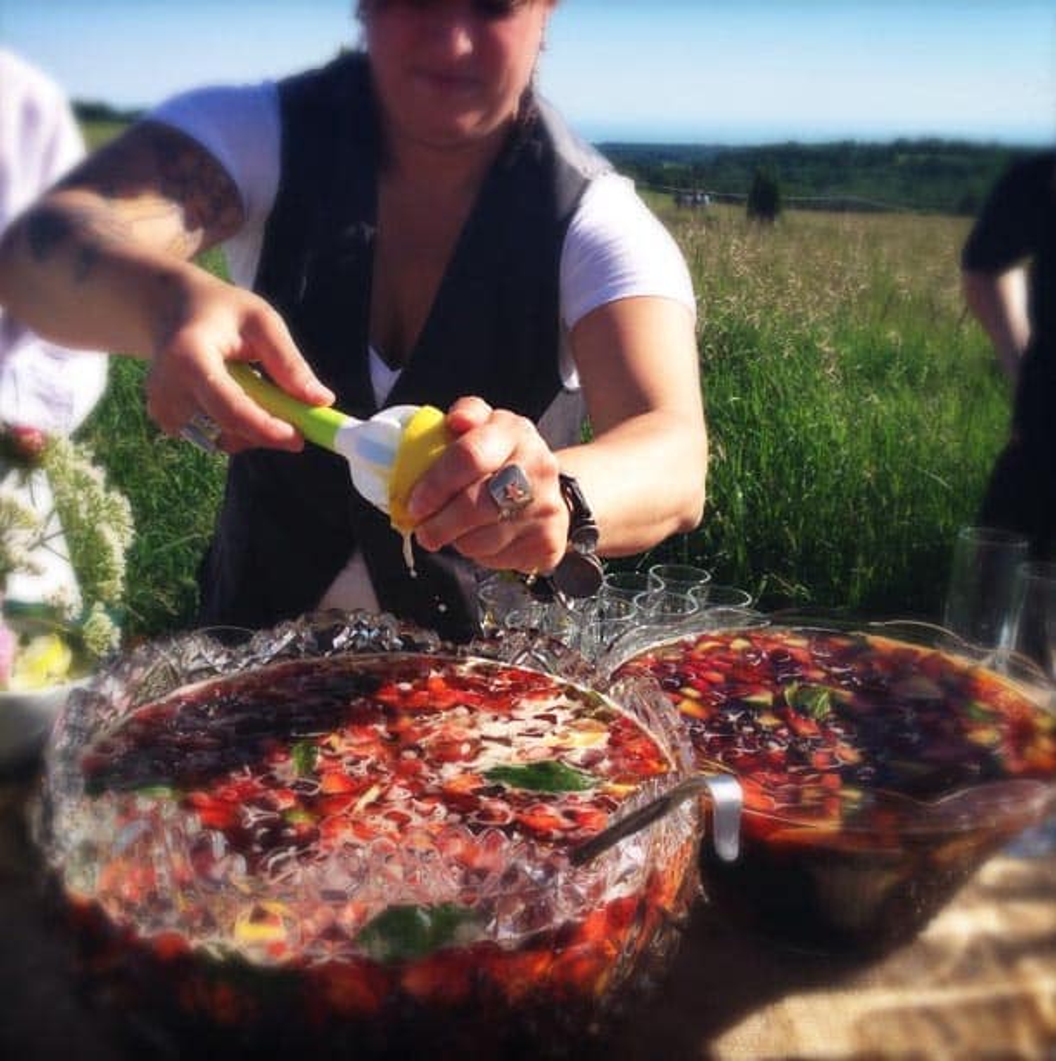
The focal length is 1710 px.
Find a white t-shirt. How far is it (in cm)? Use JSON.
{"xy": [585, 263], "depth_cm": 137.8}
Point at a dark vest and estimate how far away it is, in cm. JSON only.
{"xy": [445, 362], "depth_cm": 142.1}
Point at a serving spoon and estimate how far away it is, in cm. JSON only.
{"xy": [666, 806], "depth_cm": 85.8}
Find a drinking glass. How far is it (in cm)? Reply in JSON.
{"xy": [982, 583], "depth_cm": 150.6}
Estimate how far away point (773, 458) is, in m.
1.99
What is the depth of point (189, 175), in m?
1.34
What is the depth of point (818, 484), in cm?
202.6
